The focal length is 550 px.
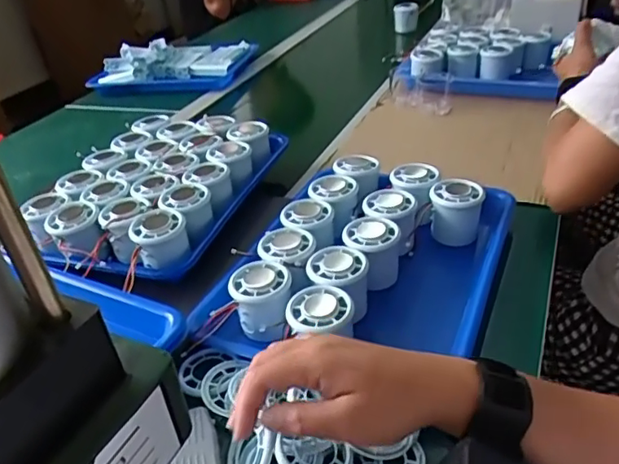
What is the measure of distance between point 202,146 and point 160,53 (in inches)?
23.70

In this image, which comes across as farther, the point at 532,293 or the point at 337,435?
the point at 532,293

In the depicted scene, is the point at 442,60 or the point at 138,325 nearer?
the point at 138,325

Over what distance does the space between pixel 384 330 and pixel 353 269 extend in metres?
0.084

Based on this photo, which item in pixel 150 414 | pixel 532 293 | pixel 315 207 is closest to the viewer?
pixel 150 414

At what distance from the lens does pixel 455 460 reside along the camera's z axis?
0.312 metres

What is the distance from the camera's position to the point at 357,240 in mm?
543

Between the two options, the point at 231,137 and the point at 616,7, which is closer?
the point at 231,137

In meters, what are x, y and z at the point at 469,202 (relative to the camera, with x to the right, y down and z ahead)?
(0.172, -0.032, 0.596)

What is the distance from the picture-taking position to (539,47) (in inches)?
47.11

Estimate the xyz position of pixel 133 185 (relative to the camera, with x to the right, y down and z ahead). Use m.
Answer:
(-0.206, -0.055, 0.651)

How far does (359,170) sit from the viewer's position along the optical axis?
659 mm

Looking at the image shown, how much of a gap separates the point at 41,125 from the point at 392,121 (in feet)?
2.193

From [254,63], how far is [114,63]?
315 mm

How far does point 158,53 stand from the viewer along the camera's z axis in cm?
121.1

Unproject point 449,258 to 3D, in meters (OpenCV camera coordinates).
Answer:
(0.161, 0.031, 0.639)

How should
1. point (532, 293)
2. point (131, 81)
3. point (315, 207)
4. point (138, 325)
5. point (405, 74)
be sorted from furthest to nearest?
1. point (131, 81)
2. point (405, 74)
3. point (532, 293)
4. point (315, 207)
5. point (138, 325)

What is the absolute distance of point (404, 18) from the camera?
4.336 feet

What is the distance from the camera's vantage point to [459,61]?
3.531 ft

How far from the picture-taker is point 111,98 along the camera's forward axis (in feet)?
4.074

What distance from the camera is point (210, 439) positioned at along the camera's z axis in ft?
1.324

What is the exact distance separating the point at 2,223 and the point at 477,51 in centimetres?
109.4

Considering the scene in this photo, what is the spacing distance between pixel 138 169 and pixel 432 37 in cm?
70.8
